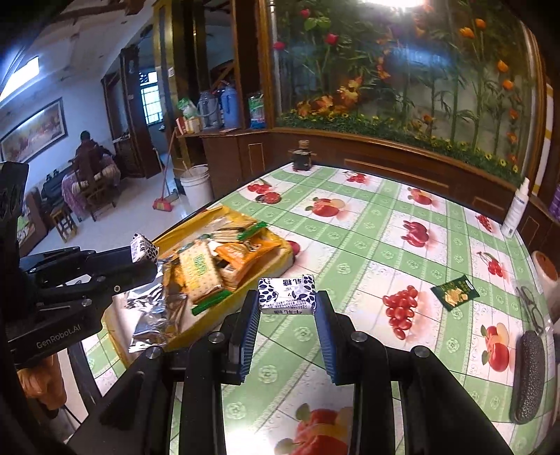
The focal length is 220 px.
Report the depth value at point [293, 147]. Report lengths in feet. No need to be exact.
5 ft
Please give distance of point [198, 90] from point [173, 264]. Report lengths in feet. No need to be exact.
7 ft
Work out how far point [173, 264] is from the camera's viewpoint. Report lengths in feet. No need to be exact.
1 ft
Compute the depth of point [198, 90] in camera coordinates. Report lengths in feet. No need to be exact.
5 ft
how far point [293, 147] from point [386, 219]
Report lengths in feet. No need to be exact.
4 ft
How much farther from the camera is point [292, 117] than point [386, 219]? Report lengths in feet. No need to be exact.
3 ft
